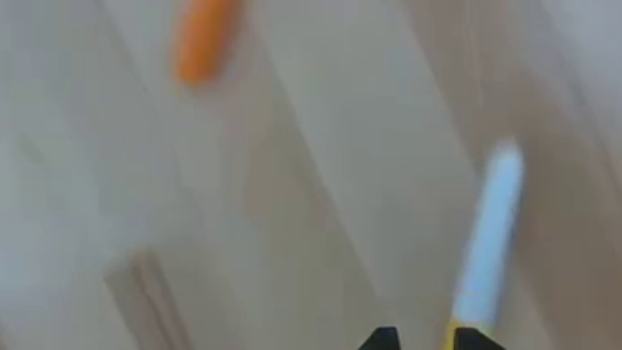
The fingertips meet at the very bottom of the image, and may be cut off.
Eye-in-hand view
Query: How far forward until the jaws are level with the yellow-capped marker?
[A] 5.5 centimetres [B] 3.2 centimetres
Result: A
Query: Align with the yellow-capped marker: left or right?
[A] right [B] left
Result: A
